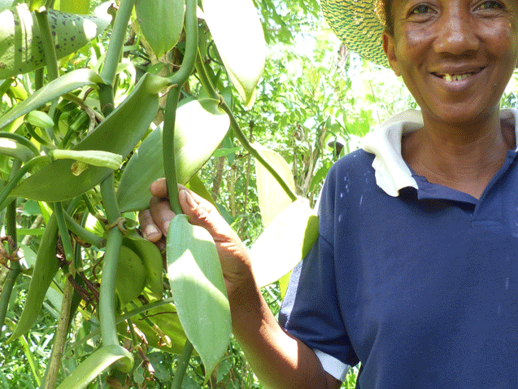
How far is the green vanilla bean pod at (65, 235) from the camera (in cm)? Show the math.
Edges: (56, 202), (71, 261)
True size ≈ 4.1 cm
Size in pixels = √((71 − 56)² + (261 − 202)²) = 61 px
Focal length ≈ 600 px
Distance from the camera = focal length × true size / size in pixels = 600 × 4.1 / 61 = 40.3 cm
